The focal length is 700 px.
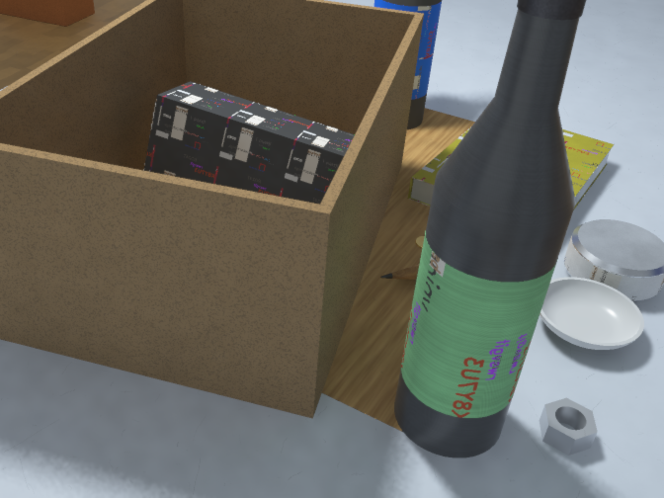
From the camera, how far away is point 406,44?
24.24 inches

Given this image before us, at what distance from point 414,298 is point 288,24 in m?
0.397

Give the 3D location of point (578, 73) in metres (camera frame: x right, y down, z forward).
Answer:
(0.365, -0.260, 1.057)

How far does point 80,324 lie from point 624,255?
45.1 centimetres

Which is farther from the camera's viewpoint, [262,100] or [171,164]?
[262,100]

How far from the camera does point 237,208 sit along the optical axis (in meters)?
0.402

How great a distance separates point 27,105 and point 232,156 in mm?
177

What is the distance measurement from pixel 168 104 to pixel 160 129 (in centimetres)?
2.5

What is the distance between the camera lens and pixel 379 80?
0.732m

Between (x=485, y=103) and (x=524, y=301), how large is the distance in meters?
0.604

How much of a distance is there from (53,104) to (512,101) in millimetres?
365

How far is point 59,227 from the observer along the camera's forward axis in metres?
0.445

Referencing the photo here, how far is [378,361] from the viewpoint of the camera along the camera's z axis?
539 millimetres

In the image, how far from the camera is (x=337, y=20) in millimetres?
707

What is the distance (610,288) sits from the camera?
60.2cm

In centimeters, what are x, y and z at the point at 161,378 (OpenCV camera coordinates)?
(-12.4, 9.4, 50.5)

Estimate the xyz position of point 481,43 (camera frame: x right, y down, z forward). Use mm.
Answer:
(239, -329, 1136)

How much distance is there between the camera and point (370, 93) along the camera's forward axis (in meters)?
0.743

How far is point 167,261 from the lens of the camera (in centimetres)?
43.8
